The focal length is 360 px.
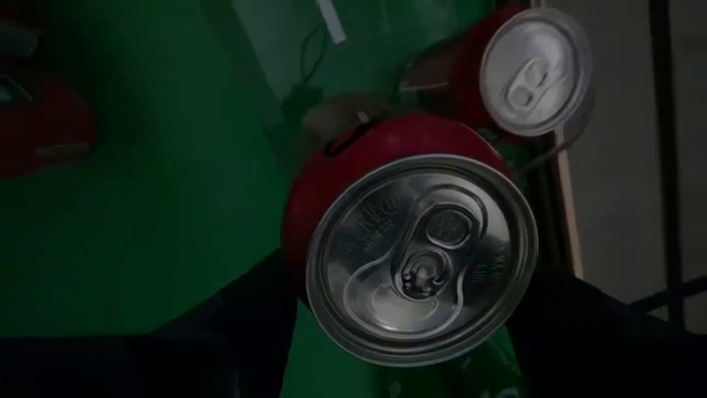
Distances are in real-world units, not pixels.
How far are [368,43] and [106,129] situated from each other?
202 mm

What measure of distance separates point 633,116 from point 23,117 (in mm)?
1556

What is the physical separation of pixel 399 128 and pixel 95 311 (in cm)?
31.6

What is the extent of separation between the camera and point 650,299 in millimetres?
1415

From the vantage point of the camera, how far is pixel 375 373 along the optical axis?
33.7 cm

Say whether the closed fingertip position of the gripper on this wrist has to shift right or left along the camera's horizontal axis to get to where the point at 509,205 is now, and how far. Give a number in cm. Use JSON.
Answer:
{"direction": "right", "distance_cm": 2.4}

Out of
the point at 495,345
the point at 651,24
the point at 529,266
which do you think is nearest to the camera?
the point at 529,266

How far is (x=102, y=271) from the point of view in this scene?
27.9 centimetres

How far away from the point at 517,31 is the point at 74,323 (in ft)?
1.200

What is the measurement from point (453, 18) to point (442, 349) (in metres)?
0.264

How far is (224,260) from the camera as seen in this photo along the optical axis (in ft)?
0.958

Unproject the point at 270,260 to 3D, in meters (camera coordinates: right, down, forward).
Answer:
(-0.022, 0.015, 0.094)

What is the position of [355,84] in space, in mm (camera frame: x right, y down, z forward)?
(0, -89, 276)

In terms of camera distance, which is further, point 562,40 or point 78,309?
point 78,309

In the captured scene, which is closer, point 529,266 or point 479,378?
point 529,266

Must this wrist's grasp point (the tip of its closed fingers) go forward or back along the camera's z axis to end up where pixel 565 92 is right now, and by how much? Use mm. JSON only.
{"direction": "forward", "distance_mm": 60}

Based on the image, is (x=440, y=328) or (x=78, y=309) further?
(x=78, y=309)

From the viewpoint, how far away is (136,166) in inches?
10.47

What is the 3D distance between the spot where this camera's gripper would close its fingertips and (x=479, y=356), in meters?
0.247

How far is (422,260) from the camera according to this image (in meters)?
0.081

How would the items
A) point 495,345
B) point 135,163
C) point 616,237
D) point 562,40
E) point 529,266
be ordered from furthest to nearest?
point 616,237 > point 495,345 > point 135,163 > point 562,40 > point 529,266

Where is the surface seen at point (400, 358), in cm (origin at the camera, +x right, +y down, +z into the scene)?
(1.1, 3.8, 8.7)

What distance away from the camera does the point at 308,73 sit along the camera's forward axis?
270 mm

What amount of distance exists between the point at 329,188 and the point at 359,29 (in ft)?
0.741

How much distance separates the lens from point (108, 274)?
11.04 inches

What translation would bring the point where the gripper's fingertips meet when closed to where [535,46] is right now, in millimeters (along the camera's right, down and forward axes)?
(70, -88, 51)

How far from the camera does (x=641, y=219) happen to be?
4.350ft
